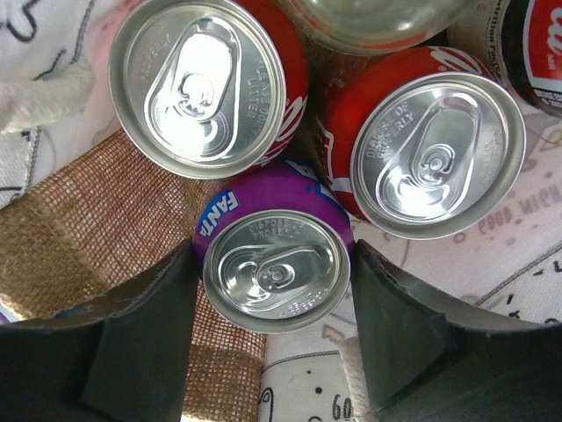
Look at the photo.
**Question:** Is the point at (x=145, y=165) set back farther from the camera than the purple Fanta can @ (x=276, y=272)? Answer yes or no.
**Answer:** Yes.

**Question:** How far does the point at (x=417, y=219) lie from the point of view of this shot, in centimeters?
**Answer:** 11.8 cm.

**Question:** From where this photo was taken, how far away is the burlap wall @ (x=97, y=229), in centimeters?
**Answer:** 12.4 cm.

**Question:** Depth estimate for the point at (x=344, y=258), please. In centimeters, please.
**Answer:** 12.0 cm.

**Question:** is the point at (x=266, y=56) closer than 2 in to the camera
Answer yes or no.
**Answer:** No.

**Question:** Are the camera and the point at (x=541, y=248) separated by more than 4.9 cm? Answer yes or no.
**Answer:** Yes.

